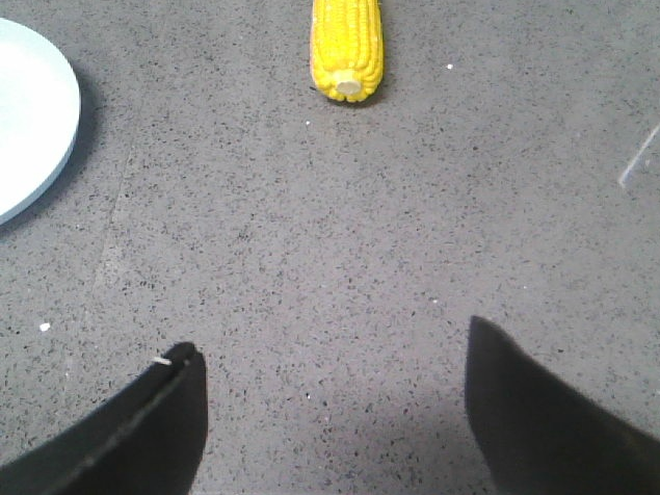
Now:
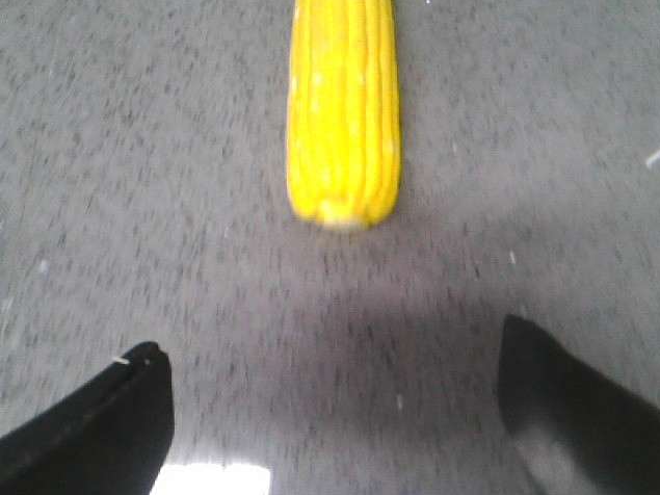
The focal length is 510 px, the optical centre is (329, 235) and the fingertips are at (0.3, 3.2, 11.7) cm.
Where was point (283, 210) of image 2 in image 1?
[309, 101]
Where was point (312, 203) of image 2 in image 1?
[327, 75]
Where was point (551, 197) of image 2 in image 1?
[490, 89]
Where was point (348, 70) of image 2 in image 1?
[347, 2]
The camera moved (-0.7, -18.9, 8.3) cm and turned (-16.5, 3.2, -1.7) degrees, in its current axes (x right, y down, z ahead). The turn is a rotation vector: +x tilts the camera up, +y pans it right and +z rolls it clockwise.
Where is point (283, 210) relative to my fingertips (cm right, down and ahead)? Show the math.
In image 1: (309, 101)
Lens distortion: small
Corrected for the turn = (309, 101) rotated by (16.5, -3.2, 1.7) degrees = (283, -76)
Shift in y = -76 - 210 = -286 px
Pixels from centre = -76 - 235 = -311 px
Depth = (focal length * move down - pixels from centre * move ahead) / shift = (510 * (-18.9) - (-311) * 8.3) / (-286) = (-9639 - (-2581.3)) / (-286) = -7057.7 / (-286) = 24.7 cm
Right of the camera = (x - centre x) * depth / focal length = (283 - 329) * 24.7 / 510 = -2.2 cm
Down from the camera = (y - centre y) * depth / focal length = (210 - 235) * 24.7 / 510 = -1.2 cm
From the fingertips = (right, down, depth) - fingertips = (-2.2, -1.2, 24.7) - (0.3, 3.2, 11.7) = (-2.5, -4.4, 13.0) cm
Is that point where the fingertips would close? no
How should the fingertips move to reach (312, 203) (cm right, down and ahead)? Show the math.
In image 1: (327, 75)
Lens distortion: small
Corrected for the turn = (327, 75) rotated by (16.5, -3.2, 1.7) degrees = (304, -109)
Shift in y = -109 - 203 = -312 px
Pixels from centre = -109 - 235 = -344 px
Depth = (focal length * move down - pixels from centre * move ahead) / shift = (510 * (-18.9) - (-344) * 8.3) / (-312) = (-9639 - (-2855.2)) / (-312) = -6783.8 / (-312) = 21.7 cm
Right of the camera = (x - centre x) * depth / focal length = (312 - 329) * 21.7 / 510 = -0.7 cm
Down from the camera = (y - centre y) * depth / focal length = (203 - 235) * 21.7 / 510 = -1.4 cm
From the fingertips = (right, down, depth) - fingertips = (-0.7, -1.4, 21.7) - (0.3, 3.2, 11.7) = (-1.0, -4.6, 10.0) cm
Is that point where the fingertips would close? no
